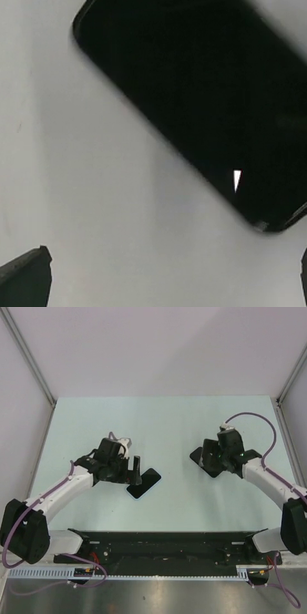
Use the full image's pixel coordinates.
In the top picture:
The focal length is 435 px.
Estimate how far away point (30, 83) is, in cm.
24.9
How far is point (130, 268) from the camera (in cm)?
25.8
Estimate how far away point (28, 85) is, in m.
0.250
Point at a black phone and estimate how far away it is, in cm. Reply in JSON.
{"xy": [224, 126], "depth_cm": 22.1}
